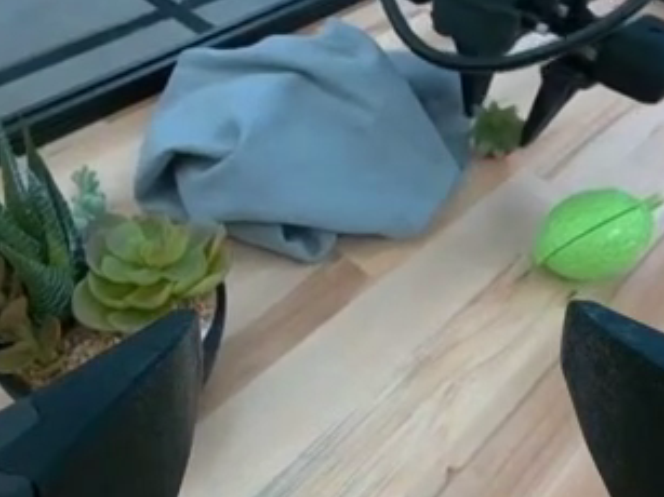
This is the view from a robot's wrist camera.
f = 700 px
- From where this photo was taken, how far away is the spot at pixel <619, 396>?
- around 3.5 inches
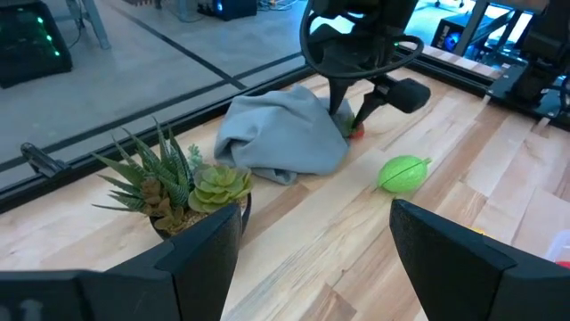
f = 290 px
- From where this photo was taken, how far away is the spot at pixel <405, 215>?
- around 3.6 inches
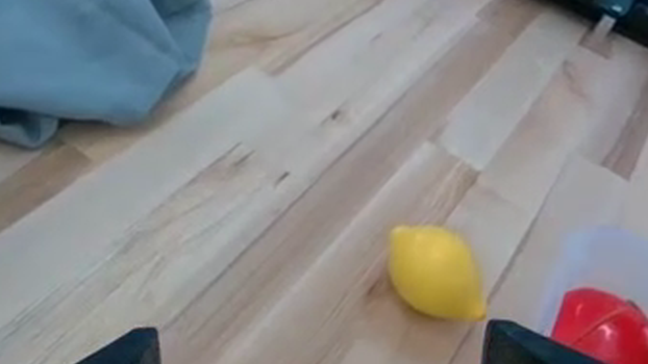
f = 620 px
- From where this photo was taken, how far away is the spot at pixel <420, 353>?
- around 12.7 inches
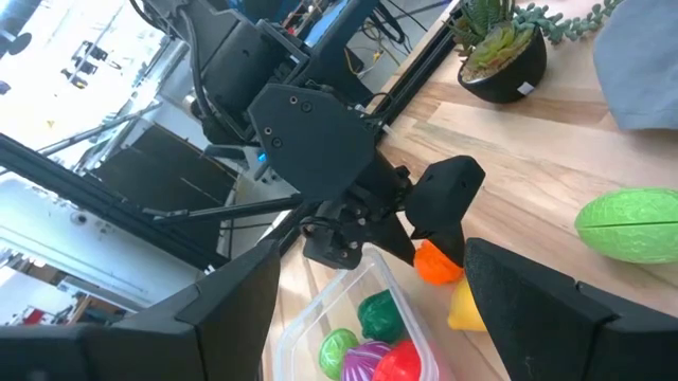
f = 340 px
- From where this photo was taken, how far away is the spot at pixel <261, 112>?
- around 7.8 inches
